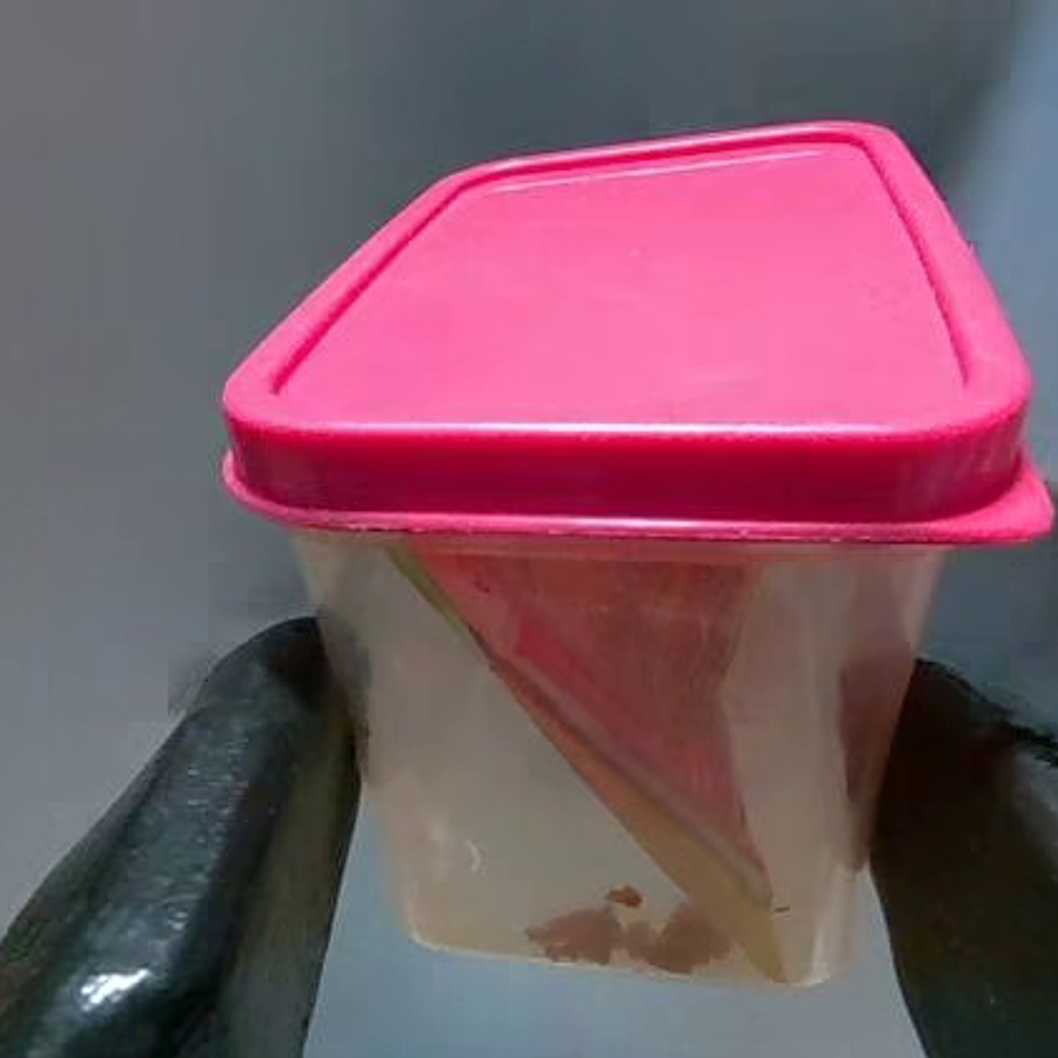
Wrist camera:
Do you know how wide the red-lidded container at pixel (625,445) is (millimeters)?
The estimated width of the red-lidded container at pixel (625,445) is 58 millimeters.
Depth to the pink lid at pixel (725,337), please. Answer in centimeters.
From the lens, the pink lid at pixel (725,337) is about 8.1 centimeters away.
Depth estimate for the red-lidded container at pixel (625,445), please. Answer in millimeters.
The camera is separated from the red-lidded container at pixel (625,445) by 67 millimeters.
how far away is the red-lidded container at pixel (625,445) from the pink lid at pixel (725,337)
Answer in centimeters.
The red-lidded container at pixel (625,445) lies at a distance from the pink lid at pixel (725,337) of about 2.0 centimeters.
